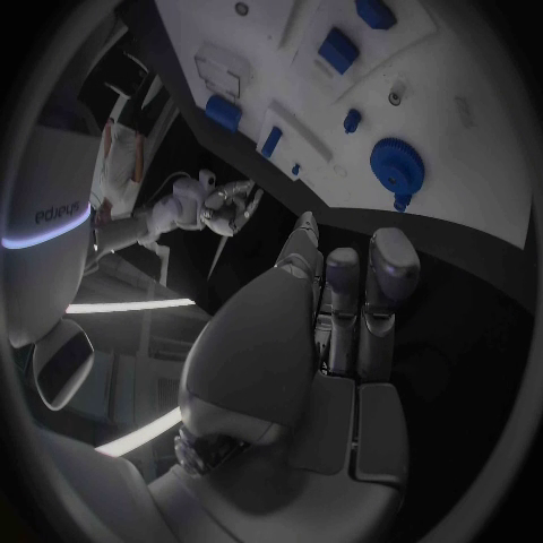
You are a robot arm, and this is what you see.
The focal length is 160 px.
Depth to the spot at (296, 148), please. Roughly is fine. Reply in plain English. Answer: In camera coordinates, the spot at (296, 148) has a depth of 8 in.
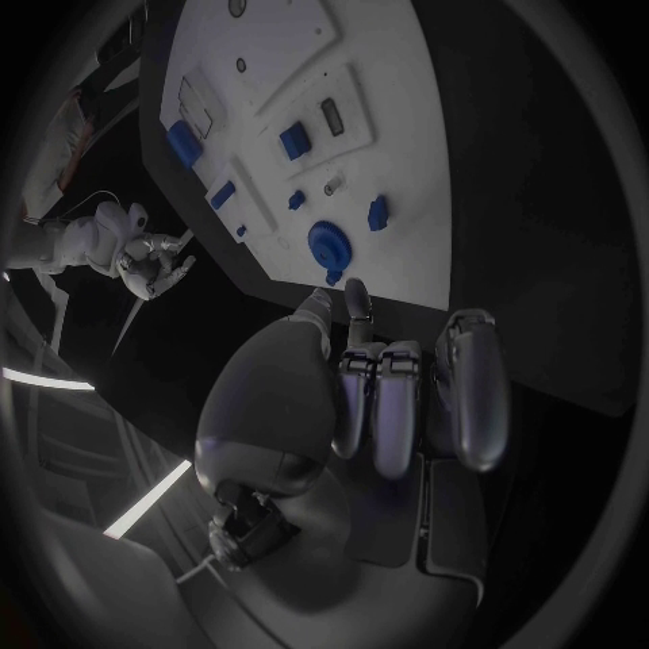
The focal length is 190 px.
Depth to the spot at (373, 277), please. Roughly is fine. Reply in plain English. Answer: In camera coordinates, the spot at (373, 277) has a depth of 9 in.
